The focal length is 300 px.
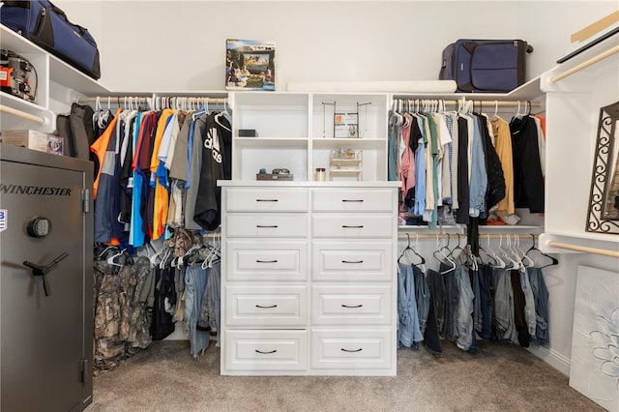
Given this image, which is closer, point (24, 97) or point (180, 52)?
point (24, 97)

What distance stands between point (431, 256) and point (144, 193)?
232 centimetres

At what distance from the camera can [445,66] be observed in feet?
8.06

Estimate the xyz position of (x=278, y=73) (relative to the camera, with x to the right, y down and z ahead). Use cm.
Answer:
(-27, -116, 261)

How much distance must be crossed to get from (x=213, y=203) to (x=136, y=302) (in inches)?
37.4

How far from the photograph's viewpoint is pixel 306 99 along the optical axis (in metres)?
2.34

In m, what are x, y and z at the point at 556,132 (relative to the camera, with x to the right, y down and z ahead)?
(1.52, -0.45, 1.83)

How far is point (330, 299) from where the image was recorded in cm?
194

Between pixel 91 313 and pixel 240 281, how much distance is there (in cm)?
78

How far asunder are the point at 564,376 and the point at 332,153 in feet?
7.30

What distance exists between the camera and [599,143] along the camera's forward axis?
1.67m

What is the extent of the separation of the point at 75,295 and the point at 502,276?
265 centimetres

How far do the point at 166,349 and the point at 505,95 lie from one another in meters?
3.30

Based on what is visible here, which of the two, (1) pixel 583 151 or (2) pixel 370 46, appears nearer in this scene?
(1) pixel 583 151

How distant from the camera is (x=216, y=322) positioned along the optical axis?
216cm

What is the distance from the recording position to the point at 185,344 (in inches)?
95.7

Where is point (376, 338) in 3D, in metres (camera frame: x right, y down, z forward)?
(0.44, 0.87, 1.94)

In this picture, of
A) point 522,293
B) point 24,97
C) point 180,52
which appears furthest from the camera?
point 180,52

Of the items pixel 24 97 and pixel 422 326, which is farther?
pixel 422 326

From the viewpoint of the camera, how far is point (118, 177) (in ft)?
6.92

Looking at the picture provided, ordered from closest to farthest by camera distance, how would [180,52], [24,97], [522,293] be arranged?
[24,97], [522,293], [180,52]

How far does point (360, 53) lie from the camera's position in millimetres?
2611

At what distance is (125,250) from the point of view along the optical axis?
2.29 metres
